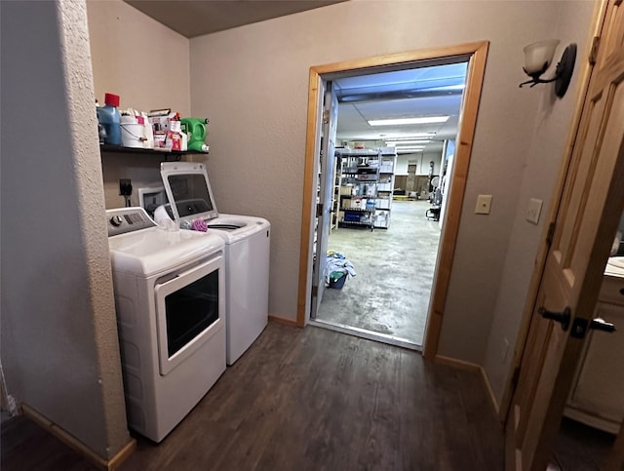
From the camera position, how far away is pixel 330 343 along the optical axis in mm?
2113

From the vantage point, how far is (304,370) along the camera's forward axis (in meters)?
1.82

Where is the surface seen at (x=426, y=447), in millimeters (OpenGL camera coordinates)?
(561, -1035, -1322)

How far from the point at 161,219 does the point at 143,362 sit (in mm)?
925

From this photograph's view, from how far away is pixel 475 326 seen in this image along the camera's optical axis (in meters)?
1.81

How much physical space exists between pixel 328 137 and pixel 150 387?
6.38 ft

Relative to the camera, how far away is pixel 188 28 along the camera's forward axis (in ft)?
6.76

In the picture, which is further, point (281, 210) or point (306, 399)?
point (281, 210)

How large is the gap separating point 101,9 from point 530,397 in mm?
2989

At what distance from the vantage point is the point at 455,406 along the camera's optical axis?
1.57 m

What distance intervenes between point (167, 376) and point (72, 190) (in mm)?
871

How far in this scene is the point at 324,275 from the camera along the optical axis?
276cm

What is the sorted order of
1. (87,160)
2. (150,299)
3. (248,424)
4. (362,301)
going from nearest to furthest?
1. (87,160)
2. (150,299)
3. (248,424)
4. (362,301)

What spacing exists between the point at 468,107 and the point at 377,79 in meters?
1.32

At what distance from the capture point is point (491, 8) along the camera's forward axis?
4.79 feet

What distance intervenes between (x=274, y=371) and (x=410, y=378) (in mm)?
900

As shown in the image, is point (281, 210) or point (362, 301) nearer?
point (281, 210)

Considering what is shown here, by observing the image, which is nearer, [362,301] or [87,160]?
[87,160]

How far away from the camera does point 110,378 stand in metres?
1.11

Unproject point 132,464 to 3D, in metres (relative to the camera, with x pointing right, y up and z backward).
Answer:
(-0.79, -1.01, -1.19)

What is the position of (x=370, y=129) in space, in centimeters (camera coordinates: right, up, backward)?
(144, 259, -659)

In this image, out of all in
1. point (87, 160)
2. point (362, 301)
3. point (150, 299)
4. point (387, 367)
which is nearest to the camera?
point (87, 160)

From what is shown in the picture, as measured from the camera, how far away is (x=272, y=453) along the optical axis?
4.14ft
